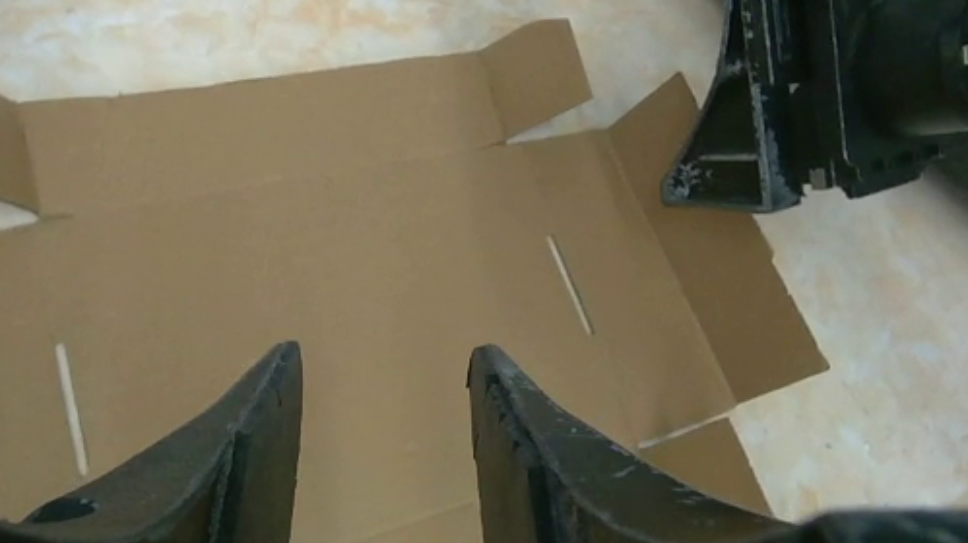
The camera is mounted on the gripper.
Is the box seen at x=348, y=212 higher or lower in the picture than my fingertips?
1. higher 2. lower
1
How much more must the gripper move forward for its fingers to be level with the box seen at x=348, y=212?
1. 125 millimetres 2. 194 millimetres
2
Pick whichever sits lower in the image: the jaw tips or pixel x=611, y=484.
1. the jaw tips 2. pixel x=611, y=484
2
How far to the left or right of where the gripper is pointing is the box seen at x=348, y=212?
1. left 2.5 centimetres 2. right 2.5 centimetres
1
